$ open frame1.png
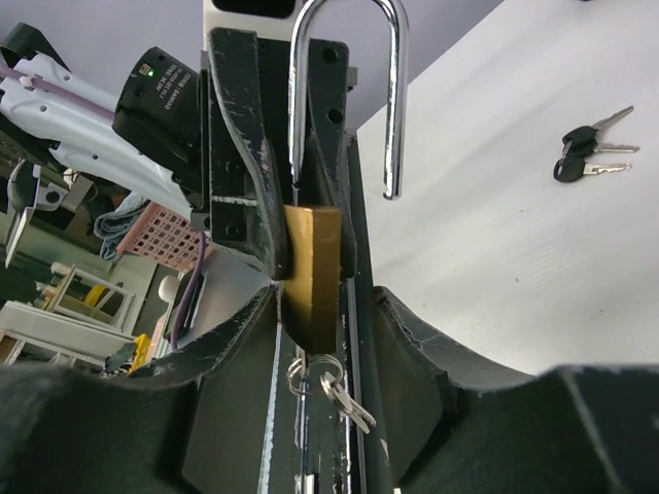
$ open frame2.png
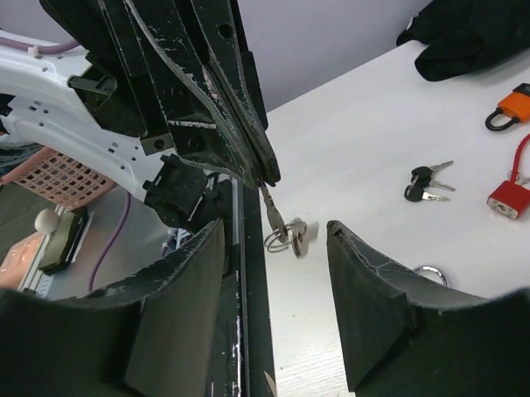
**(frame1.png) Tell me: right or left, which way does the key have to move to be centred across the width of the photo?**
left

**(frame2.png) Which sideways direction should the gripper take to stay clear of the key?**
left

